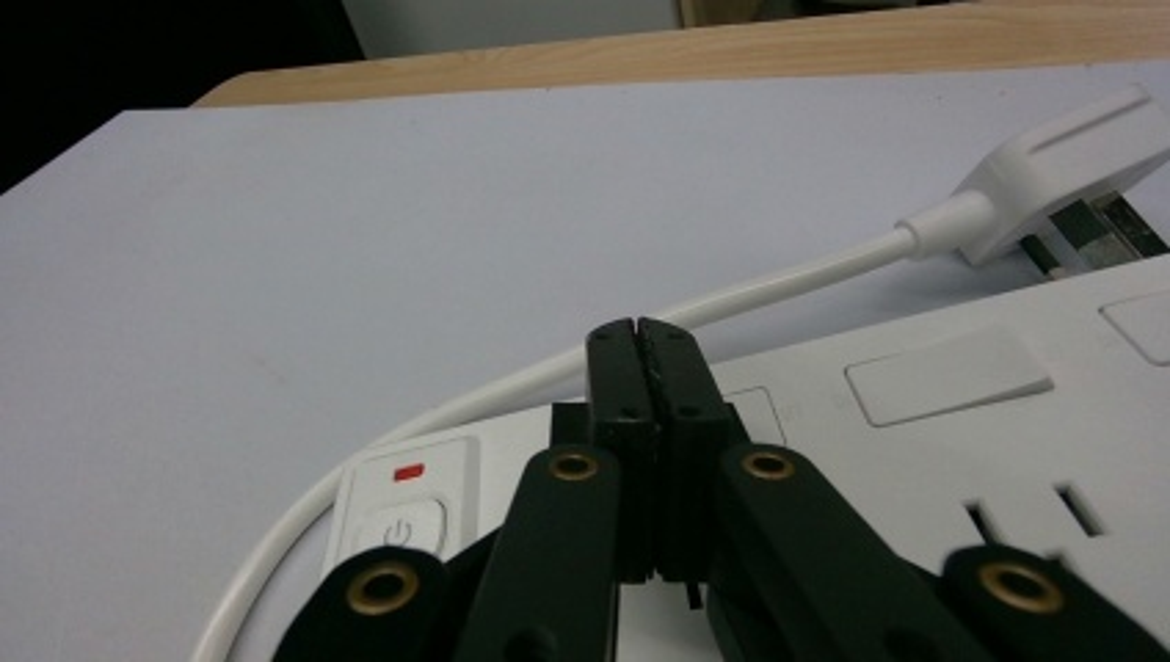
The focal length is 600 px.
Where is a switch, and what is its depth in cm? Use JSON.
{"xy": [972, 370], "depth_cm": 10.3}
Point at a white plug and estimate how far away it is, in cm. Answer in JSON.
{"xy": [1083, 158], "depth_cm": 11.9}
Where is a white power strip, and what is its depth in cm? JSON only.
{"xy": [972, 412], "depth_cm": 9.9}
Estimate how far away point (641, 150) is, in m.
0.226
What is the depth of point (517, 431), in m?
0.122
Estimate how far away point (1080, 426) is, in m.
0.092
